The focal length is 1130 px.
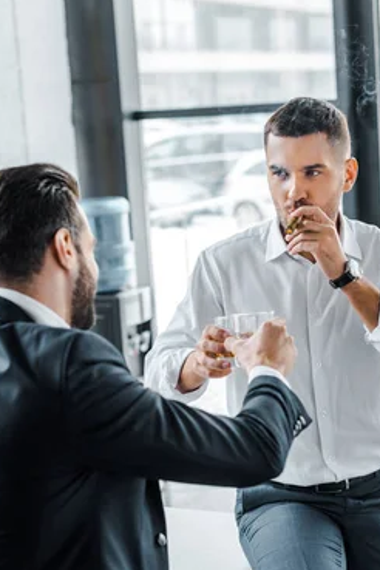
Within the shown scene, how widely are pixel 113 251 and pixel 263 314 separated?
8.22 feet

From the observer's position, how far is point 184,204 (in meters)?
4.60

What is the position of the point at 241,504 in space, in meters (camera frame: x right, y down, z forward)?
(0.11, 0.46, 2.37)

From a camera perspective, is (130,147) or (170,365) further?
(130,147)

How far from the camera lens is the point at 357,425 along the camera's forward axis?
2.37 metres

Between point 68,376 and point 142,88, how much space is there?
3.20m

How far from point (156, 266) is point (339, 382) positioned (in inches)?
93.9

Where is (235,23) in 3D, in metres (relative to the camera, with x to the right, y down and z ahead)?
(0.17, -0.99, 4.35)

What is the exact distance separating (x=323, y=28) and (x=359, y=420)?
219cm

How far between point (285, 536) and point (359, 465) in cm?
25

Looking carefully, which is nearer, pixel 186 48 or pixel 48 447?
pixel 48 447

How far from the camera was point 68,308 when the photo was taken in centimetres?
169

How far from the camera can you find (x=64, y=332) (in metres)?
1.53

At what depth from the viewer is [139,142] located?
4.58 m

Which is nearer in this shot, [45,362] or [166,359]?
[45,362]

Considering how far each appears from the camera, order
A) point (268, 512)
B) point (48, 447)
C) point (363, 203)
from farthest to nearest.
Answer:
1. point (363, 203)
2. point (268, 512)
3. point (48, 447)

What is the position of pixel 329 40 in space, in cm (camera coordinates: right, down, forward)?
(51, -89, 417)

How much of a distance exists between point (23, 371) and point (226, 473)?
334mm

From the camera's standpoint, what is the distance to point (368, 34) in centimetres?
411

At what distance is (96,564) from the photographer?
1487 millimetres

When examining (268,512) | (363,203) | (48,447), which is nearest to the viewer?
(48,447)

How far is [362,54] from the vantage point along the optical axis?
13.5ft

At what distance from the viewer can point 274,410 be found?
66.7 inches
